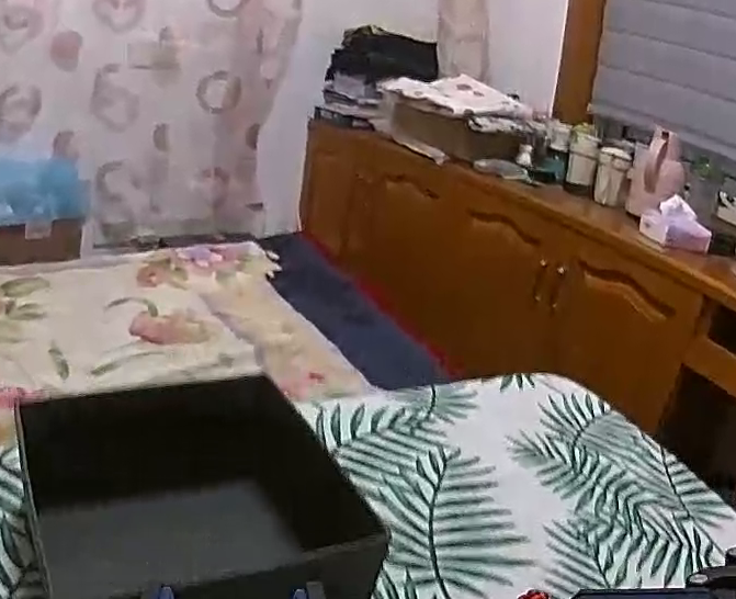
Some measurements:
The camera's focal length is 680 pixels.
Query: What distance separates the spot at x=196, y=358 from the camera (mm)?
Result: 1048 mm.
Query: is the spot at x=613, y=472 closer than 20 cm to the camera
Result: No.
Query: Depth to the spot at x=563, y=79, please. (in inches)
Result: 78.5 in.
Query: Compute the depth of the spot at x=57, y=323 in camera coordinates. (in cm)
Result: 109.6 cm.
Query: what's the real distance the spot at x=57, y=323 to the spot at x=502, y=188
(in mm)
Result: 1123 mm.
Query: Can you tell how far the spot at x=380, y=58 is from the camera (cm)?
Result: 215.7 cm.
